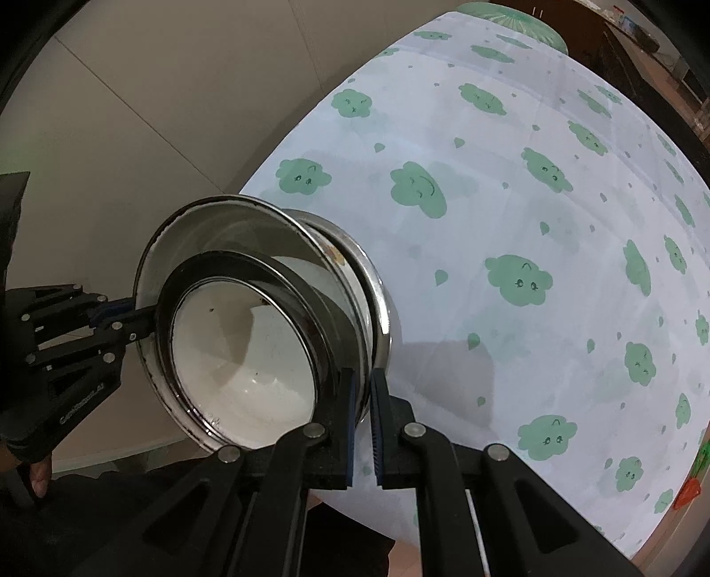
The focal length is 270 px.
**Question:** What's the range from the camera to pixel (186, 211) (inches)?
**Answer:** Close to 4.8 in.

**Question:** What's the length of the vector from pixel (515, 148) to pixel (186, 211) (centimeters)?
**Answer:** That's roughly 30.9 cm.

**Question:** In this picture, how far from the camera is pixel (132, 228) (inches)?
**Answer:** Depth: 13.9 in.

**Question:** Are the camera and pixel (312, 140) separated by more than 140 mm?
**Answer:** Yep

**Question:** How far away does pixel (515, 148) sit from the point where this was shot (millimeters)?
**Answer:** Approximately 225 mm.

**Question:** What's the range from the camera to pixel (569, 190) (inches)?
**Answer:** Estimated at 8.2 in.

